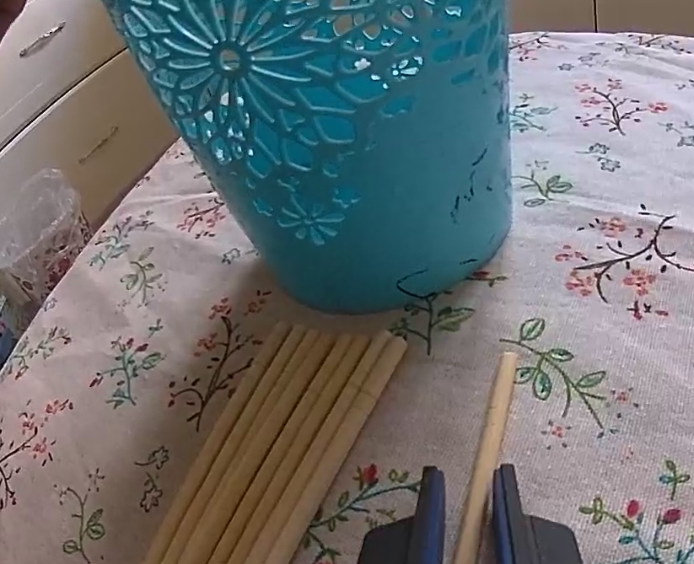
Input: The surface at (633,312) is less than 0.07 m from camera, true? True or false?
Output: False
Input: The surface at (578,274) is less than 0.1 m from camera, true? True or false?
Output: False
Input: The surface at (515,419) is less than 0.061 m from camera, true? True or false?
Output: False
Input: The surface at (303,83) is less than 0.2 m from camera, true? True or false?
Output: True
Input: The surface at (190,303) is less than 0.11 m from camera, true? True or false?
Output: False
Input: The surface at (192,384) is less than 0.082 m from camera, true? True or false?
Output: False
